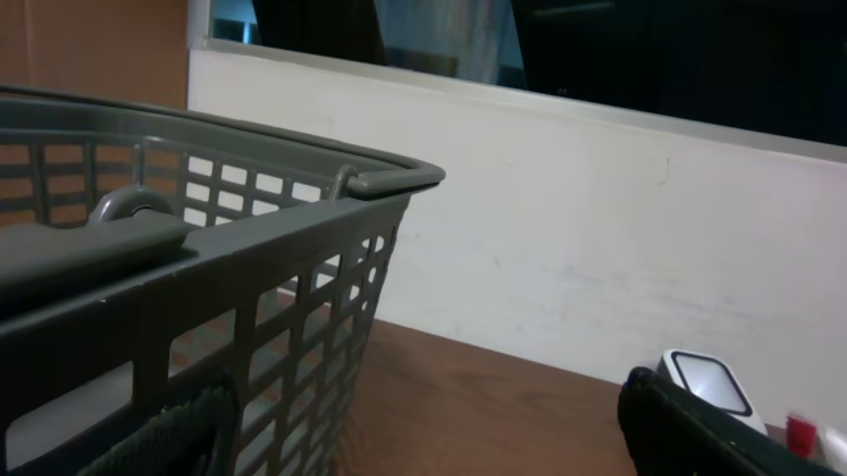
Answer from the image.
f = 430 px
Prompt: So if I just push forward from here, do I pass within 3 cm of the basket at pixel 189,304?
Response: No.

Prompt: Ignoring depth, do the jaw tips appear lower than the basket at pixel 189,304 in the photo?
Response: Yes.

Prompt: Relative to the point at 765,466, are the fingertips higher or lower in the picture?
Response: Higher.

